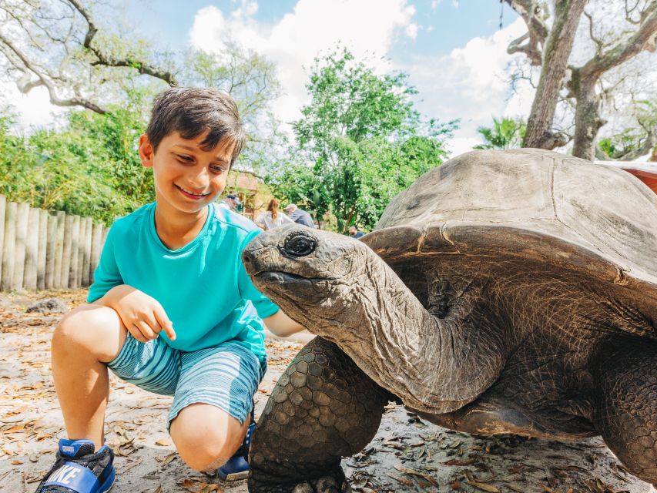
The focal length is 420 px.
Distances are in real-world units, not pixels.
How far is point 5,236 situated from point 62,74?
46.1 ft

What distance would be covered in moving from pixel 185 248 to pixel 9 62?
19.7 meters

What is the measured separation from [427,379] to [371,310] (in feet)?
1.03

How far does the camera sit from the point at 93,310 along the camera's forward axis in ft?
4.69

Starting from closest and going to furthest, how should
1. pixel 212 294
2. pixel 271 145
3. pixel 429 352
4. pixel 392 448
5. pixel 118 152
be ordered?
pixel 429 352 → pixel 212 294 → pixel 392 448 → pixel 118 152 → pixel 271 145

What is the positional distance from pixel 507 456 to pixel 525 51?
435 inches

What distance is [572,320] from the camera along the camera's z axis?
1.53m

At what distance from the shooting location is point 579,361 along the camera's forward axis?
1.53 meters

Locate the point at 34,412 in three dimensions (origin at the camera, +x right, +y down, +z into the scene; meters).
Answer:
(-1.65, 0.93, 2.32)

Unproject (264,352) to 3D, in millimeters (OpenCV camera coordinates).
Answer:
(-282, 466, 1842)

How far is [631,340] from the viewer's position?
5.04 feet

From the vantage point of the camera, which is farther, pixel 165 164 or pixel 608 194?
pixel 608 194

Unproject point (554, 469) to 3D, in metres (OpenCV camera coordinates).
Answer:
(1.02, 1.00, 1.91)

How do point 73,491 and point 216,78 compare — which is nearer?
point 73,491

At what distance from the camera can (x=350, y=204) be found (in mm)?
13957

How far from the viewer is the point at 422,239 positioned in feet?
4.83

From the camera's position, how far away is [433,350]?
1.31m

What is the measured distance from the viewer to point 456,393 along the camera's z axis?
1.33 m

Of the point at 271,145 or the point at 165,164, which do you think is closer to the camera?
the point at 165,164

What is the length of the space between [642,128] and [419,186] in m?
25.3

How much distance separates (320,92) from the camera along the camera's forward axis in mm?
17030

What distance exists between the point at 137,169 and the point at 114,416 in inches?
313

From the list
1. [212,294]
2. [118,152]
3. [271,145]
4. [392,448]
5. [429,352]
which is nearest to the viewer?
[429,352]
